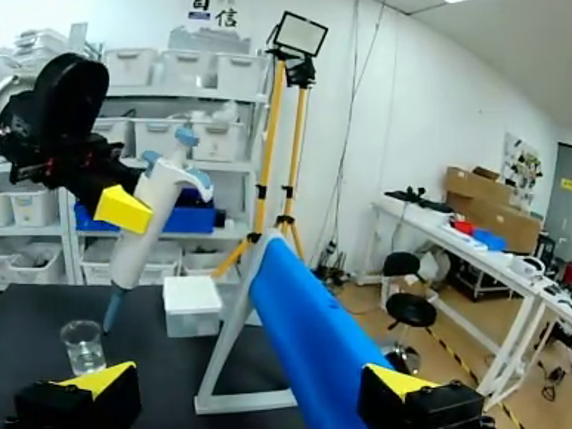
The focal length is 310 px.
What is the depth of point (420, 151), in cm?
259.3
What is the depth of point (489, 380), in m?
1.263
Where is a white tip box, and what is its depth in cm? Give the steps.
Location: (191, 308)
Opposite edges: (165, 307), (222, 304)
Apparent size = sqrt((222 - 165)^2 + (307 - 304)^2) = 57 px
Physical size ≈ 10.6 cm
Distance = focal length * physical size / apparent size = 310 * 10.6 / 57 = 57.6 cm
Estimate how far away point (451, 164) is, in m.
2.726
